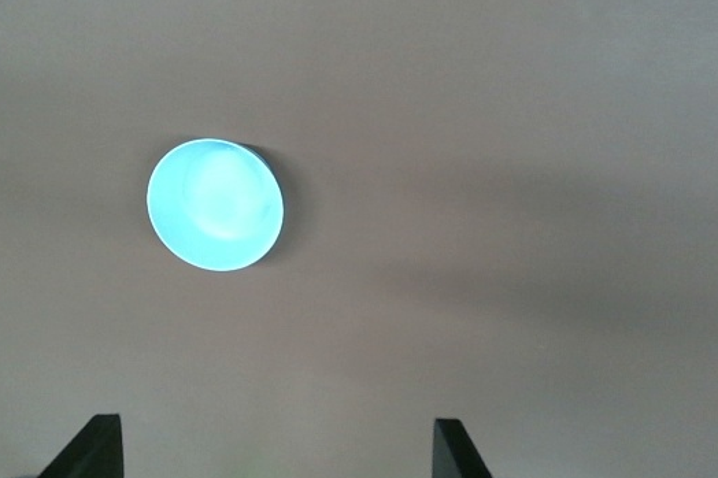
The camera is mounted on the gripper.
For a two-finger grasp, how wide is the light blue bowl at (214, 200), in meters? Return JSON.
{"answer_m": 0.118}
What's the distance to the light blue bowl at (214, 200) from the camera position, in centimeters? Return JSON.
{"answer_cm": 49.4}
